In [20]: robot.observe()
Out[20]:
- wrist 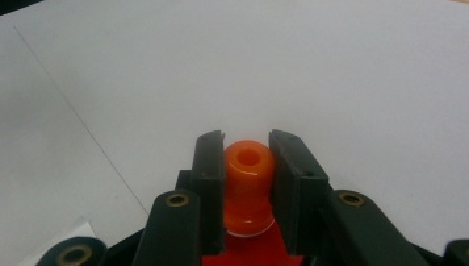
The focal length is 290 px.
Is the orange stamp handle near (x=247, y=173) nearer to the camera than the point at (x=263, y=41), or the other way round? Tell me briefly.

That's the orange stamp handle near (x=247, y=173).

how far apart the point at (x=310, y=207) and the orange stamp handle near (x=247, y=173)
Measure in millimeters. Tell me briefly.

I get 23 millimeters.

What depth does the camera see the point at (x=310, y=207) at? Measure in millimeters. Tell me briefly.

Roughly 75 millimeters from the viewpoint.

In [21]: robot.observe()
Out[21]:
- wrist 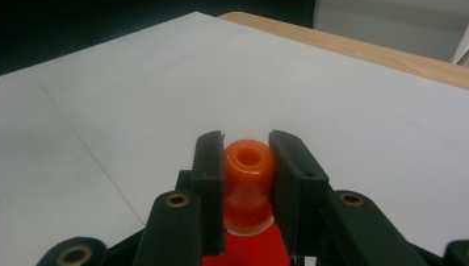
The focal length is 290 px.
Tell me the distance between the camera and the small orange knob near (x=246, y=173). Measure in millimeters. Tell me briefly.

Close to 90 millimeters.

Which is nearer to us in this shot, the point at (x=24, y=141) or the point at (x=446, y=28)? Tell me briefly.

The point at (x=24, y=141) is closer to the camera.

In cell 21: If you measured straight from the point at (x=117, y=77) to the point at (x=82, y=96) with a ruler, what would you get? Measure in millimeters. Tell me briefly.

Roughly 51 millimeters in a straight line.

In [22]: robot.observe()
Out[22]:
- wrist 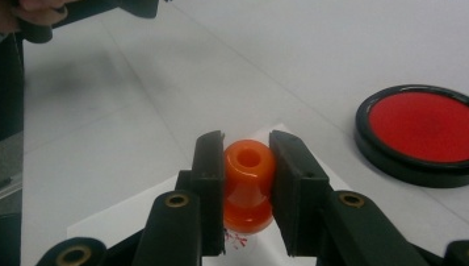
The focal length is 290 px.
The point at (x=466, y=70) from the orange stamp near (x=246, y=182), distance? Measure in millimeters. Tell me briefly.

~206 millimeters

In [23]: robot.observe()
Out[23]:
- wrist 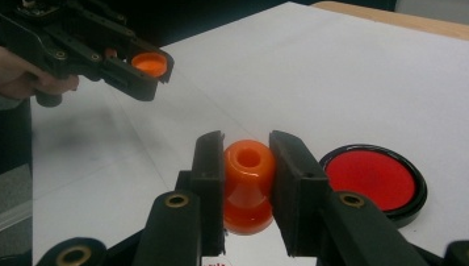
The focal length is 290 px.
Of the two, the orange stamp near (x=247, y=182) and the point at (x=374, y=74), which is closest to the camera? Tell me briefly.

Looks like the orange stamp near (x=247, y=182).

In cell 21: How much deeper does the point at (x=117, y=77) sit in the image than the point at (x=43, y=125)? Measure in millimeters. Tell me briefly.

71 millimeters, approximately.

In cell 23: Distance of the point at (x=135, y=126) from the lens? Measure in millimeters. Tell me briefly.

309 millimeters from the camera.

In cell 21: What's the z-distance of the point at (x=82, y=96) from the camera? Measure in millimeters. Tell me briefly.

Close to 312 millimeters.

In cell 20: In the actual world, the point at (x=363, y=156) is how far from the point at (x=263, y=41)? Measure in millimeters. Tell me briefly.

It comes to 130 millimeters.

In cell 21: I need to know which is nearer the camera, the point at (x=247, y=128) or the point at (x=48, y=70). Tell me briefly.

Looks like the point at (x=247, y=128).

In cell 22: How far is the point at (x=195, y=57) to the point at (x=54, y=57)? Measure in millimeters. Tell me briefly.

Around 179 millimeters, point to point.

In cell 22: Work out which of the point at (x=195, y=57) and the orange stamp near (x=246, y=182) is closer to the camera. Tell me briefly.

The orange stamp near (x=246, y=182) is nearer the lens.

